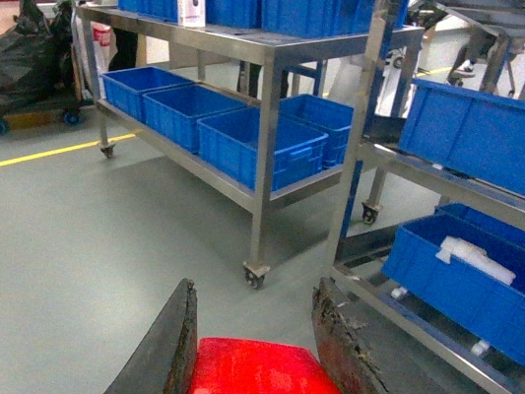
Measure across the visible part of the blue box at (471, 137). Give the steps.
True span ~ 17.6 cm
Edge pixels: (463, 171), (483, 92)
Apparent span = sqrt((483 - 463)**2 + (171 - 92)**2) = 81 px
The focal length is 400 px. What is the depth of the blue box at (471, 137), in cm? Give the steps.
Distance from the camera = focal length * true span / apparent span = 400 * 17.6 / 81 = 86.9 cm
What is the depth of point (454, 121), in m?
0.902
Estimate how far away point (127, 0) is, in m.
2.022
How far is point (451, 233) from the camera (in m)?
1.349
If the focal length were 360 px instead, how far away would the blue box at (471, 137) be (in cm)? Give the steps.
Distance from the camera = focal length * true span / apparent span = 360 * 17.6 / 81 = 78.2 cm
